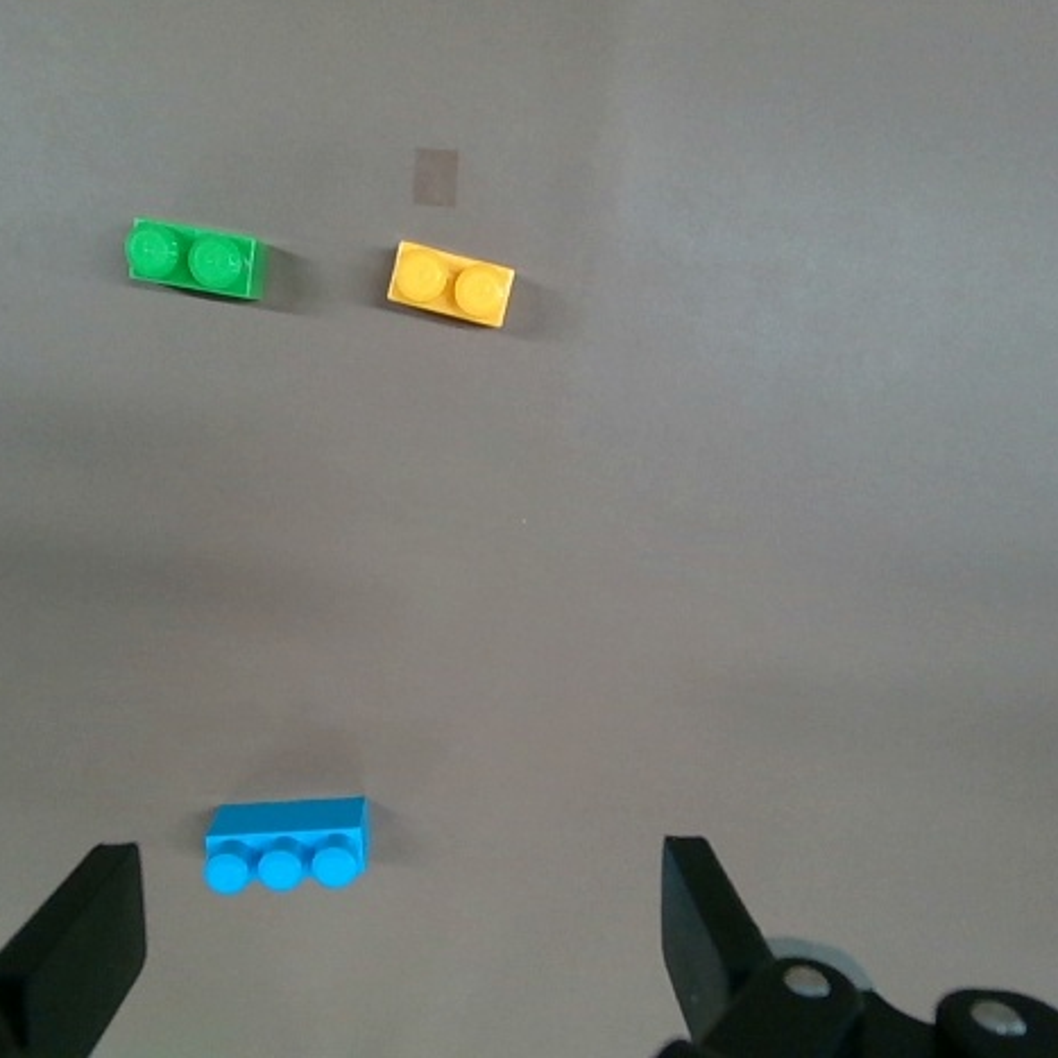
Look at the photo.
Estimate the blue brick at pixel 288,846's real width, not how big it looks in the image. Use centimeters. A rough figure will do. 5 cm
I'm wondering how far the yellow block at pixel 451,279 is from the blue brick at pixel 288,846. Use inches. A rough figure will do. 13 in
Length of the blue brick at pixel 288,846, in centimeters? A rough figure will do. 10 cm
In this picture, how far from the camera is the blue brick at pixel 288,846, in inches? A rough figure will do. 21 in
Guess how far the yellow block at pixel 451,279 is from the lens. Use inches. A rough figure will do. 18 in
